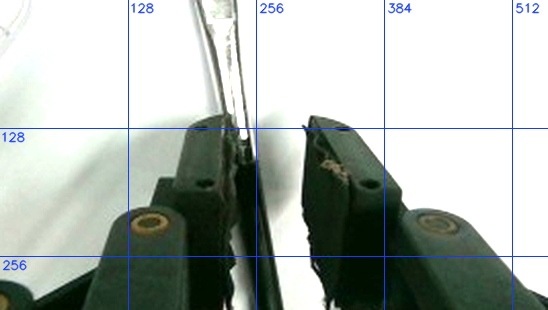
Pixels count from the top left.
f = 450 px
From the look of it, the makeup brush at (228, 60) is 10.9 cm from the camera.
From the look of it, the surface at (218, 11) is 10.6 cm from the camera.
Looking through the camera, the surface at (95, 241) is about 10.9 cm away.
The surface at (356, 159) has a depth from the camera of 8.2 cm.
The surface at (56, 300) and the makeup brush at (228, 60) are 6.8 cm apart.
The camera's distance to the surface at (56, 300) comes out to 6.0 cm.
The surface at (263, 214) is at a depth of 11.4 cm.
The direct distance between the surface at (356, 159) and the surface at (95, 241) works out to 6.9 cm.
